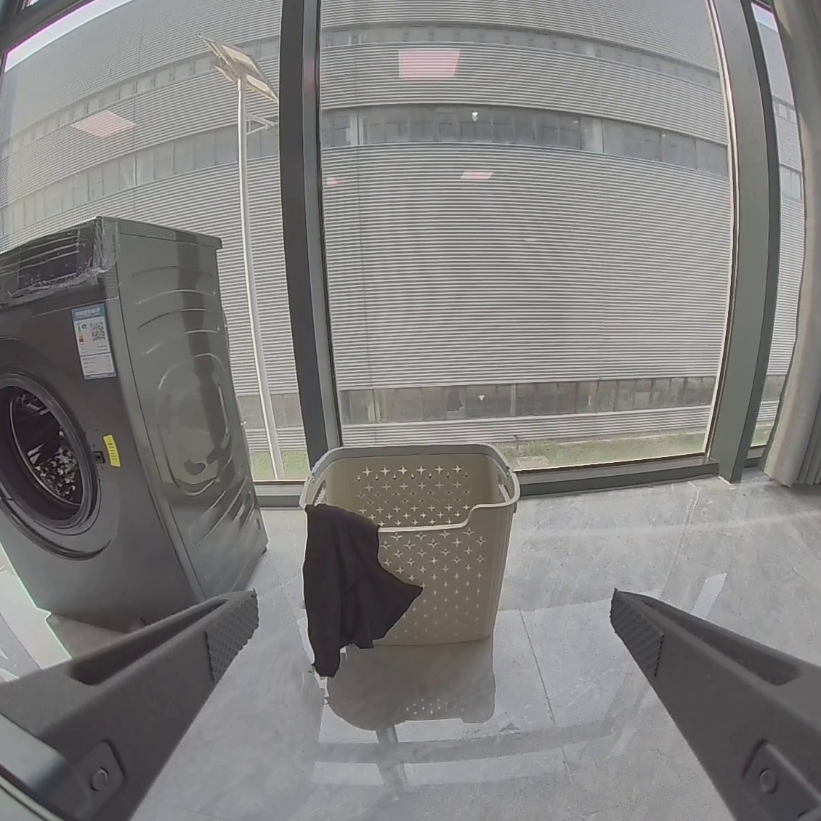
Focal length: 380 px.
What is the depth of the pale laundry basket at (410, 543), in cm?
80.2
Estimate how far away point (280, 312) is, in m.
1.067
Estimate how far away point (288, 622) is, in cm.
75.8
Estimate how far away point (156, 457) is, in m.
0.549
